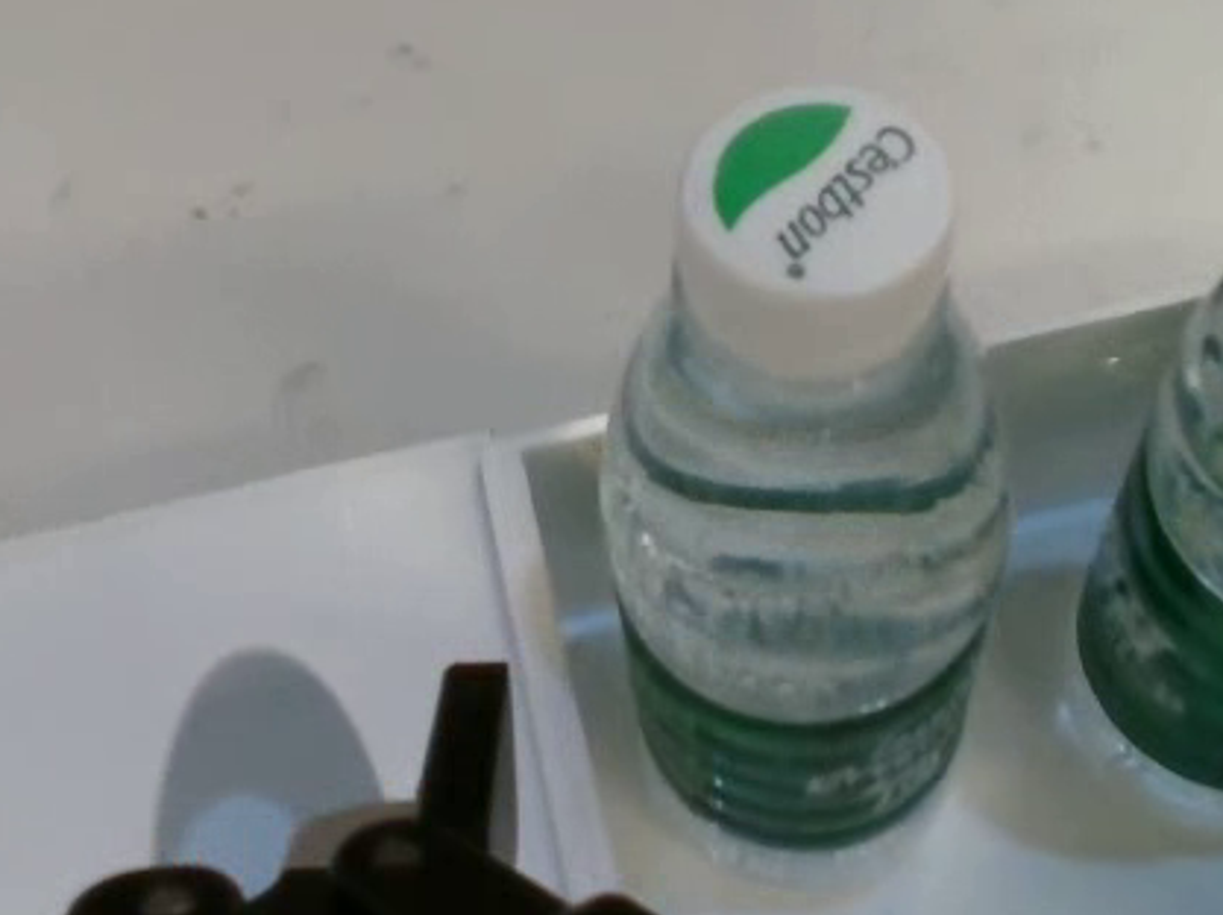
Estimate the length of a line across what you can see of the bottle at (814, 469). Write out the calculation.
Real size ≈ 5.6 cm
Edge pixels: (602, 508), (995, 437)
Size in the image = √((995 − 602)² + (508 − 437)²) = 399 px
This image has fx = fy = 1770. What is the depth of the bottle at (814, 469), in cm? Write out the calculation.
Distance = focal length × real size ÷ size in the image = 1770 × 5.6 ÷ 399 = 24.8 cm
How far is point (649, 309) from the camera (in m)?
0.43
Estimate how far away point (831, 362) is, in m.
0.21
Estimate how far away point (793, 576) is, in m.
0.24
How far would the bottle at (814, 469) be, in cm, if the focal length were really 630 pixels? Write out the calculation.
Distance = focal length × real size ÷ size in the image = 630 × 5.6 ÷ 399 = 8.8 cm
